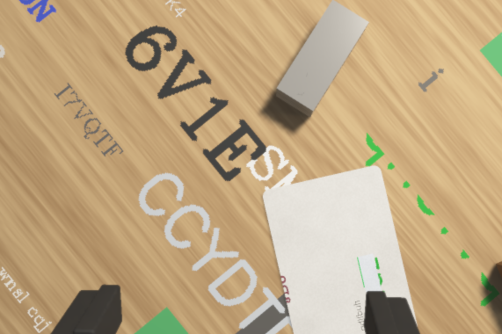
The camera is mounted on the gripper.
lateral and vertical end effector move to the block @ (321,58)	Right: 0.027 metres, up: 0.060 metres.
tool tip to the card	0.100 metres.
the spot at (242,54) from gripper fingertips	0.134 metres.
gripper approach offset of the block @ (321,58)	0.101 metres.
